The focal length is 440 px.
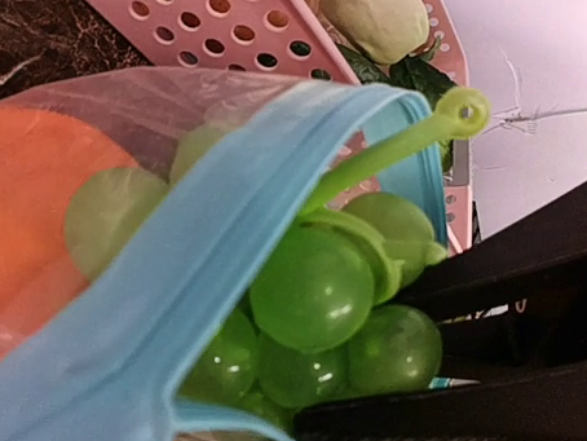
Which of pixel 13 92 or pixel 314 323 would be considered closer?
pixel 314 323

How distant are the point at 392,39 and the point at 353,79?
13.6cm

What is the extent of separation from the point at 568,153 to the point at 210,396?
69.4 centimetres

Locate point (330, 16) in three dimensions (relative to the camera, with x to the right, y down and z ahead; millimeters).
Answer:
(23, -133, 267)

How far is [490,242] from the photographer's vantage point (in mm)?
81

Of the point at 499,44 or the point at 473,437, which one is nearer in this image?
the point at 473,437

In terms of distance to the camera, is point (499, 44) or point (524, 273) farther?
point (499, 44)

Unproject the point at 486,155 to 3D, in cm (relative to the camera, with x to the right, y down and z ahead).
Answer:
(31.0, -10.6, 66.4)

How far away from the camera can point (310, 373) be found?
75 mm

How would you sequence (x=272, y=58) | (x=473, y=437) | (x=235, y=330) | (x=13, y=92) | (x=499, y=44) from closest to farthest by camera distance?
(x=473, y=437) < (x=235, y=330) < (x=13, y=92) < (x=272, y=58) < (x=499, y=44)

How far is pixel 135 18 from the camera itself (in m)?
0.156

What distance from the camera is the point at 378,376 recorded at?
0.072 meters

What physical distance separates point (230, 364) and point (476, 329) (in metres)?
0.066

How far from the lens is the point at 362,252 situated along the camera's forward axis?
78mm

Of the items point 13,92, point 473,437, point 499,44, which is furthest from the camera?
point 499,44

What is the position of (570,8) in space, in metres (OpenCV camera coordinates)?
(0.407, -0.318, 0.516)

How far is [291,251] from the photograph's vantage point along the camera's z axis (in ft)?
0.234

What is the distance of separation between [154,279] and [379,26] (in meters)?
0.249

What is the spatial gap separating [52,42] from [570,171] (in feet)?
2.294

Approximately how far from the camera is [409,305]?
82 millimetres

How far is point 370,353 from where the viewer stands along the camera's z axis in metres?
0.073

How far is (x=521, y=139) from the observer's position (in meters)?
0.627
